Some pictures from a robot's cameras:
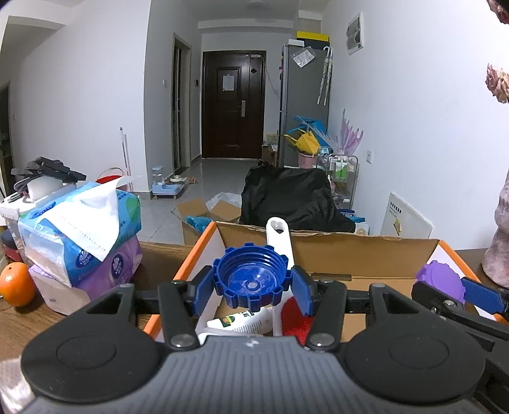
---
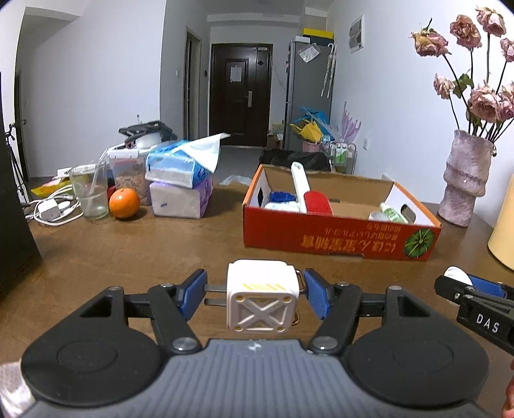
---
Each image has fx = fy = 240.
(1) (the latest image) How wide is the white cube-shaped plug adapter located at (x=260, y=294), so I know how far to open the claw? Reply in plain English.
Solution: About 3.8 centimeters across.
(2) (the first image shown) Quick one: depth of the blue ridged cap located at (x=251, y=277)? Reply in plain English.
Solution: It's 16.0 centimeters away.
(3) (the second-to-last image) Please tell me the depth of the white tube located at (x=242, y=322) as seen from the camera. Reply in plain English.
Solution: That's 20.1 centimeters.
